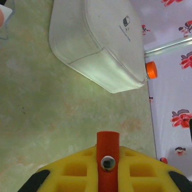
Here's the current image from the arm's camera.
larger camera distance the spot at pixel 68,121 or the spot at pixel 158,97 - the spot at pixel 158,97
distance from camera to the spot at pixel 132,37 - 14.9 in
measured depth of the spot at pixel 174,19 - 23.5 in
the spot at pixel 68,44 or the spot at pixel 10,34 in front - the spot at pixel 10,34
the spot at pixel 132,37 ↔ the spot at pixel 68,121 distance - 9.9 in
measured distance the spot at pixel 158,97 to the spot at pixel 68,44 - 24.3 in
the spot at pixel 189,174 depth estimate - 24.6 in
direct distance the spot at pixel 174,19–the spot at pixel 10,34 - 24.0 in
